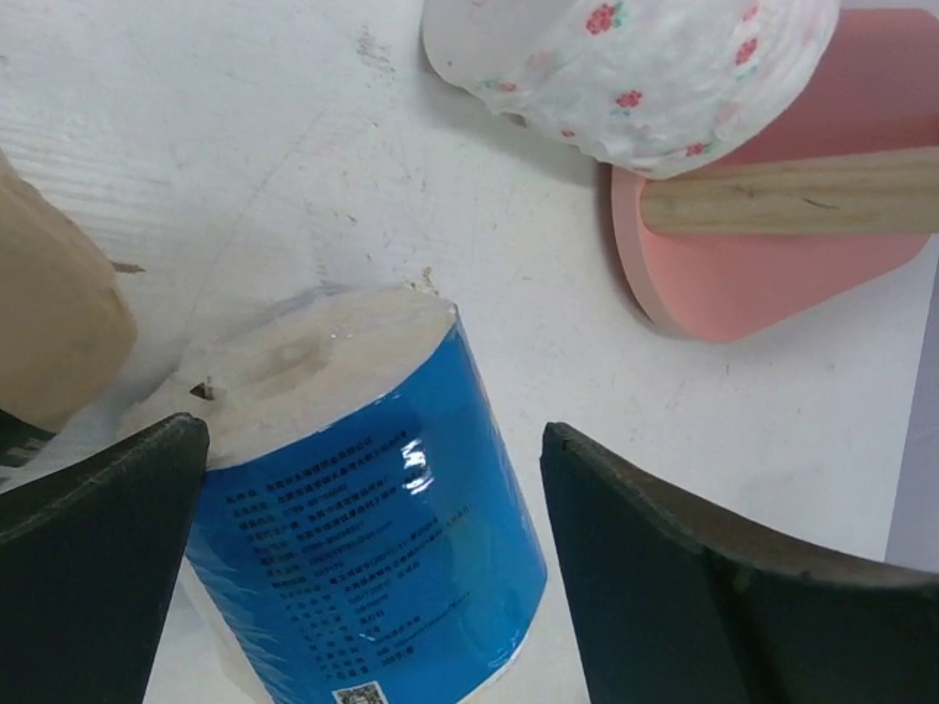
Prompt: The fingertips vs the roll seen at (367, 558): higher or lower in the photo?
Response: higher

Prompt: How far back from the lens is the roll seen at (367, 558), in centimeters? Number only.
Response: 16.0

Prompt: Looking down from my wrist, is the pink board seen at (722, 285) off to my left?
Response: no

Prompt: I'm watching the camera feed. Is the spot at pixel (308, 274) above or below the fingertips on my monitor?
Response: above

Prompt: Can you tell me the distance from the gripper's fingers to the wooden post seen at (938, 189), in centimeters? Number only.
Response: 21.5

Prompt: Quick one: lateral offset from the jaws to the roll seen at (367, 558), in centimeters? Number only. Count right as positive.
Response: -0.1

